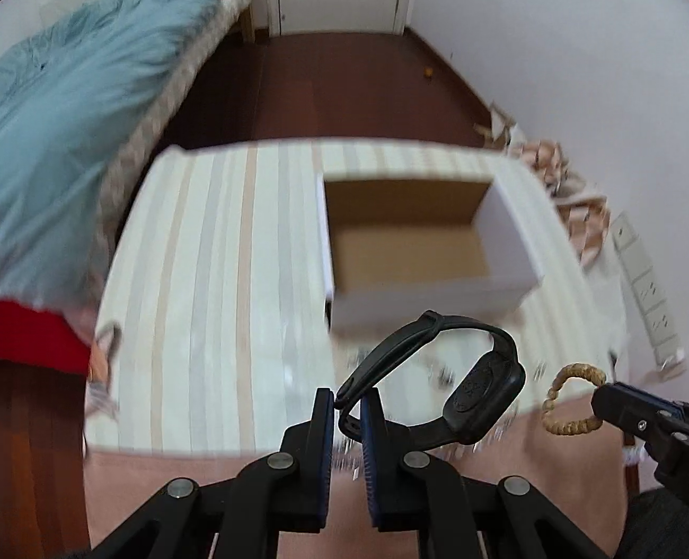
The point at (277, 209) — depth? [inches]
13.9
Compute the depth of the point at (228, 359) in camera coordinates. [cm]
26.7
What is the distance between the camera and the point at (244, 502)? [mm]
53
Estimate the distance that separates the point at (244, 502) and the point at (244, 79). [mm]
1792
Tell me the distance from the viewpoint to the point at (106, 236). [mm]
383
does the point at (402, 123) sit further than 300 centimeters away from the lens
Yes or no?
no
